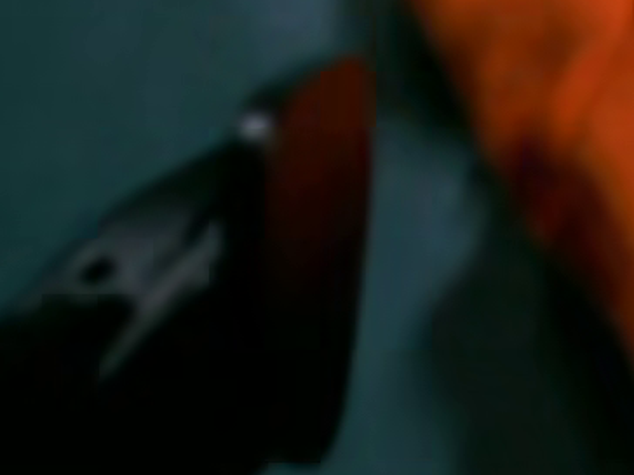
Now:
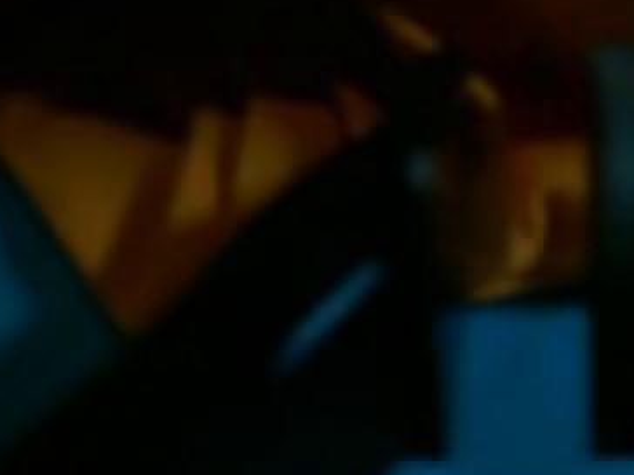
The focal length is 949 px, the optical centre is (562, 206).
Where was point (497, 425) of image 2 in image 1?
out of view
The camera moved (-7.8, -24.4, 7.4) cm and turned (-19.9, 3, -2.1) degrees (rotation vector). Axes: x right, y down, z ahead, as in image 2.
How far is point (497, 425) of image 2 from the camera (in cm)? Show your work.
In image 1: out of view, so can't triangulate
Depth: about 14.4 cm
